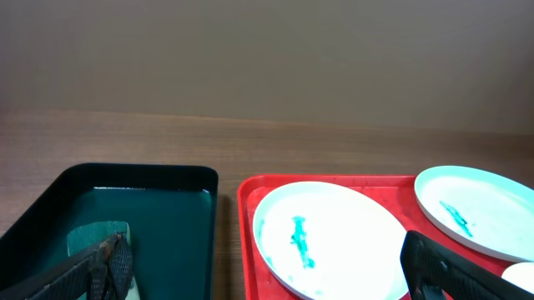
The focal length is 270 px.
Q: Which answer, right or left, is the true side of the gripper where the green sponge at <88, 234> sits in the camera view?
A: left
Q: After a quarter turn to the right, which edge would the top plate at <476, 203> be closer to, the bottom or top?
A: bottom
